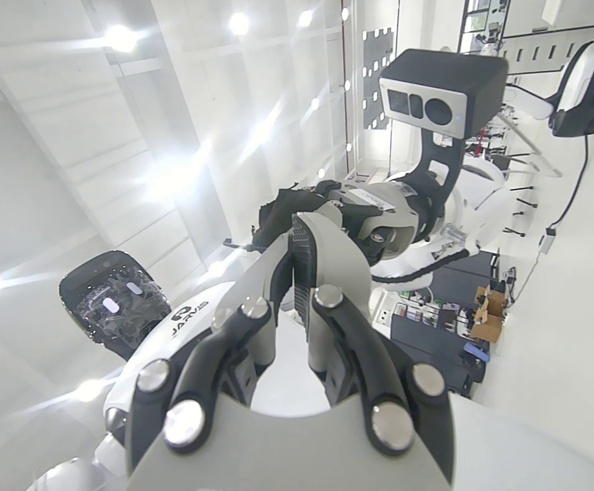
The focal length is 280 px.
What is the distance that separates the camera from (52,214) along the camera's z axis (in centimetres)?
357.9

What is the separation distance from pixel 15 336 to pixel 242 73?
5334 millimetres

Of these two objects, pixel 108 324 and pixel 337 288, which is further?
pixel 108 324

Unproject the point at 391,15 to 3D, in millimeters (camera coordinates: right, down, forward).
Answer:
(2251, -5448, 6218)

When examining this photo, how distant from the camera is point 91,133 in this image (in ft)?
11.959

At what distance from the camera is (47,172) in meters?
3.448

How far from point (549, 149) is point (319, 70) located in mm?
5196

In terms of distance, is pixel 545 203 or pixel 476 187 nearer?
pixel 476 187

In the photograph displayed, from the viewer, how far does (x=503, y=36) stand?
2.378 m

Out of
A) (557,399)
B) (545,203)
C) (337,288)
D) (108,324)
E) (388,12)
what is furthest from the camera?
(388,12)

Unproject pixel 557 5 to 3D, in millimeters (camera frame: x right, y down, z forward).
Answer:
(1676, -1544, 1698)

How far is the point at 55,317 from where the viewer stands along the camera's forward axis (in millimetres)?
3762

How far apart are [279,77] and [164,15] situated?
2449 millimetres

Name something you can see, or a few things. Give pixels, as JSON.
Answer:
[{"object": "tie", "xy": [231, 243]}]

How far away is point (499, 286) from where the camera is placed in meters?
3.953

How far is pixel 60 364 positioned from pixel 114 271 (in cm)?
469.8

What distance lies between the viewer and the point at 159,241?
15.787 ft

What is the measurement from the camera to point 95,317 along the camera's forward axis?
54.7 cm
